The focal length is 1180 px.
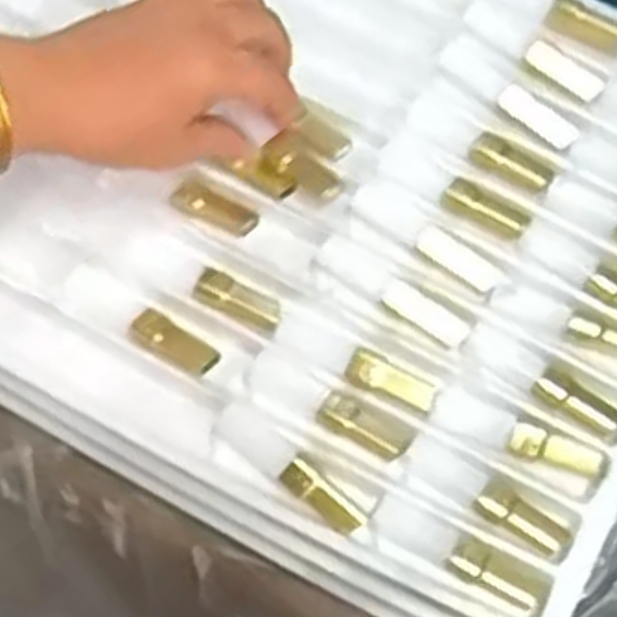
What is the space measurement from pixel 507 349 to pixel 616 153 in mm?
115

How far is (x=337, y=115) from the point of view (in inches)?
22.28

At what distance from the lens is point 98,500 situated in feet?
1.81

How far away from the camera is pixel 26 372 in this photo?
0.53 meters

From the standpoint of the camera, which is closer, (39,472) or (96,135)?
(96,135)

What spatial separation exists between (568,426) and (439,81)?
178mm

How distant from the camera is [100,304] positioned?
1.736 ft

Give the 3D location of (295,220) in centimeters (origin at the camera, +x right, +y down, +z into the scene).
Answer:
(-0.6, -4.1, 54.8)

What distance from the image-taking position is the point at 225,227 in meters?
0.54

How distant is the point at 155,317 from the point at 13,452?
4.05 inches

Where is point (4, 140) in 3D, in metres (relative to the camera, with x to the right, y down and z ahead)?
(-0.115, -0.063, 0.441)

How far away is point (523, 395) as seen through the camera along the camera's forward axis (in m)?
0.52

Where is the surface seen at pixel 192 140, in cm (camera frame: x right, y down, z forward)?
(-5.0, -7.2, 50.4)

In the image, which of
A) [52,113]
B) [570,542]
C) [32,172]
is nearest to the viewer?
[52,113]

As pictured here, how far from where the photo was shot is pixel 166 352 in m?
0.52

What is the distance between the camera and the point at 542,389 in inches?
20.35

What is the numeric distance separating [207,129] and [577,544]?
0.23 m

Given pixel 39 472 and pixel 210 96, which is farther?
pixel 39 472

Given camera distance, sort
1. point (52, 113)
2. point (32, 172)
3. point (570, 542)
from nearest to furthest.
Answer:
point (52, 113) → point (570, 542) → point (32, 172)

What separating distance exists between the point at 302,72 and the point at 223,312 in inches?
5.13

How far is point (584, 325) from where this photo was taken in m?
0.53

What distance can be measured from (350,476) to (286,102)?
17.0cm

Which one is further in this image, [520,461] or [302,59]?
[302,59]
